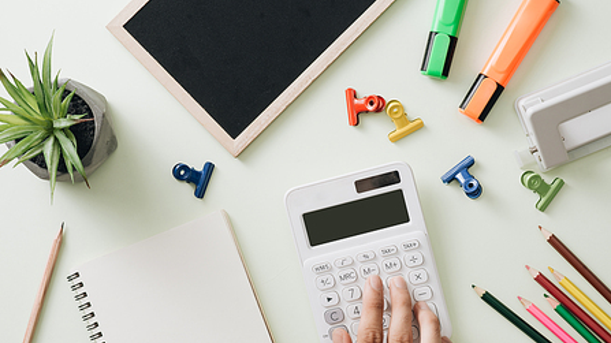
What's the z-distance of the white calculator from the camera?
About 45.0 cm.

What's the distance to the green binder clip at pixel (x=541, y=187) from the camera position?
About 45.0 cm.

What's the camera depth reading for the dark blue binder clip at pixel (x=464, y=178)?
About 45.0 cm.

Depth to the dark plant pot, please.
About 41.7 cm.

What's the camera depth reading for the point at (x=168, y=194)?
About 46.6 cm.

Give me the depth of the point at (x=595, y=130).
About 44.1 cm.

